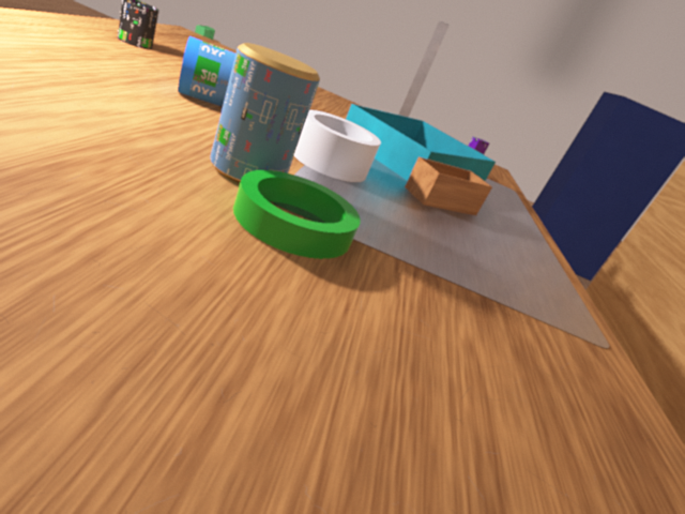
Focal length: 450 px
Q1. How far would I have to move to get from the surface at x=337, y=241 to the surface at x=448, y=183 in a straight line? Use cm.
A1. 27

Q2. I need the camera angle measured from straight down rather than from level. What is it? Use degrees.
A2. 64

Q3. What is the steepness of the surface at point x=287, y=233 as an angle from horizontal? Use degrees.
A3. 90

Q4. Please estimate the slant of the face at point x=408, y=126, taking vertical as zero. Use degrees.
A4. 0

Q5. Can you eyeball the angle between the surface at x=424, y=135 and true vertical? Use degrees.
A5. 0

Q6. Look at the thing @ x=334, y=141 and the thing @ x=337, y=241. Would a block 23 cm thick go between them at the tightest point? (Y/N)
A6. N

